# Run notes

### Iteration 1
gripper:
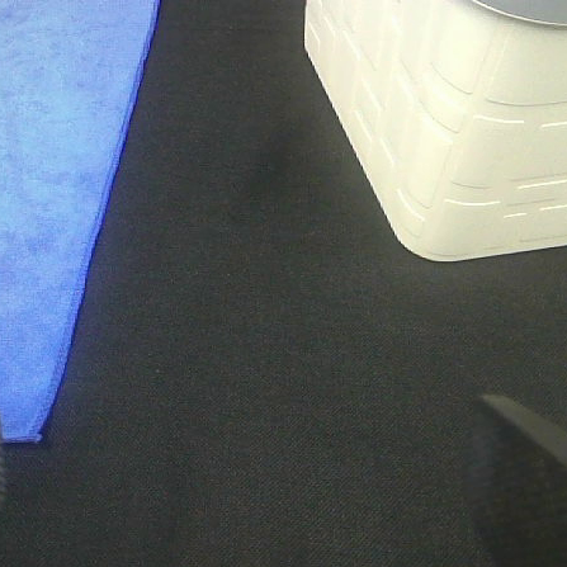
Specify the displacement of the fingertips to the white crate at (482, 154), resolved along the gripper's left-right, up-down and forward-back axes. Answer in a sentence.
Travel 5.7 inches right, 0.5 inches up and 9.7 inches forward.

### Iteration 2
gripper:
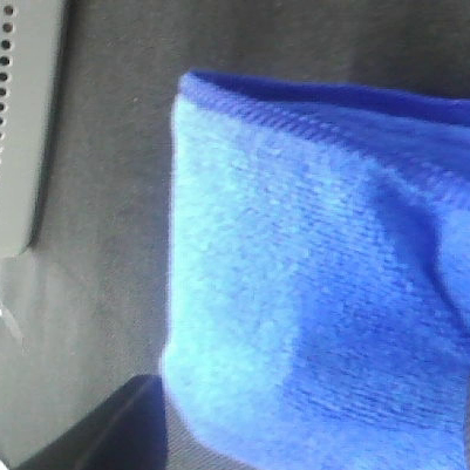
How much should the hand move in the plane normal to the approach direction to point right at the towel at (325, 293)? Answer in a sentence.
Slide 0.1 inches right and 0.7 inches up.
